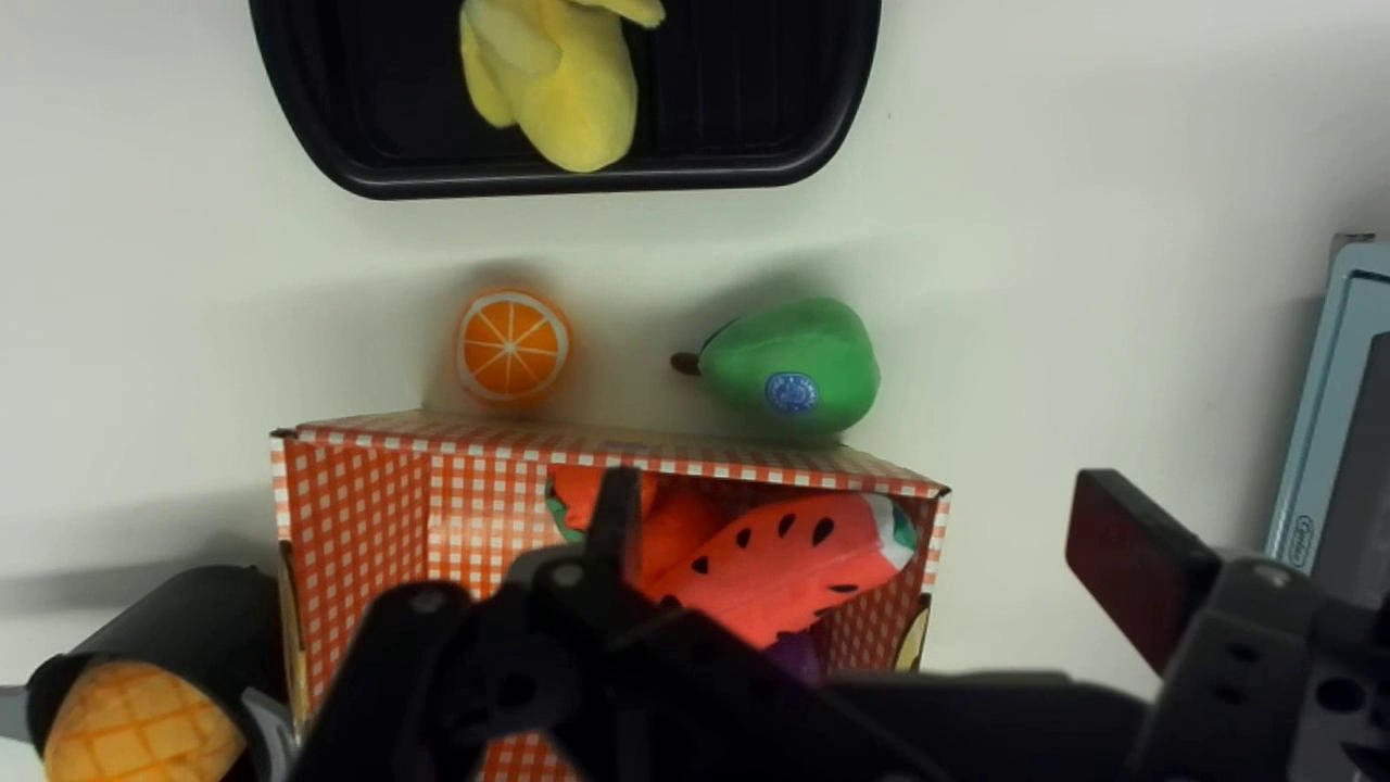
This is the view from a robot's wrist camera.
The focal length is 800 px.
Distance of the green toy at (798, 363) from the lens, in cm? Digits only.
34.1
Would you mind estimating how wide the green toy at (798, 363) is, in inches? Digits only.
2.9
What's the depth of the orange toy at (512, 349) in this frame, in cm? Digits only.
35.5
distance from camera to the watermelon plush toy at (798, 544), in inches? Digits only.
12.2
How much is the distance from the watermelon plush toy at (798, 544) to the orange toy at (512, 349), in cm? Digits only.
15.2
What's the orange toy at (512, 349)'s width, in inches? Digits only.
2.0
